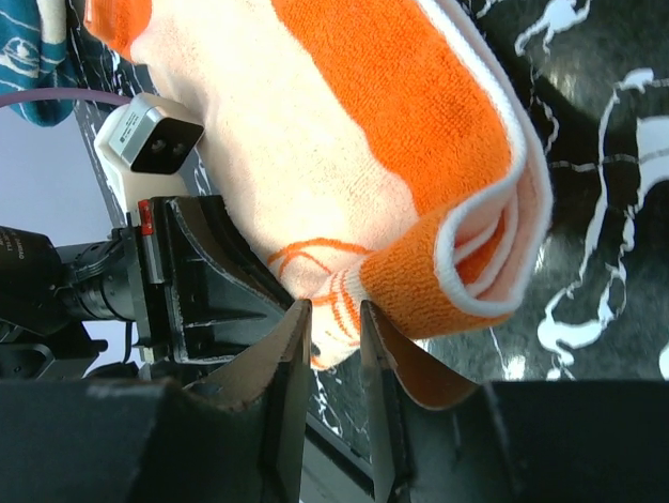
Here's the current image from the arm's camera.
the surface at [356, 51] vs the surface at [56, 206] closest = The surface at [356, 51].
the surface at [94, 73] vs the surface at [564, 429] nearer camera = The surface at [564, 429].
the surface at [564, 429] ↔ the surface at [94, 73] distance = 0.556 m.
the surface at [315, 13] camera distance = 0.170 m.
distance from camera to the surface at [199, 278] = 0.255 m.
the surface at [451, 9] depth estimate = 0.136 m.
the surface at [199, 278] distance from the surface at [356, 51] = 0.160 m.
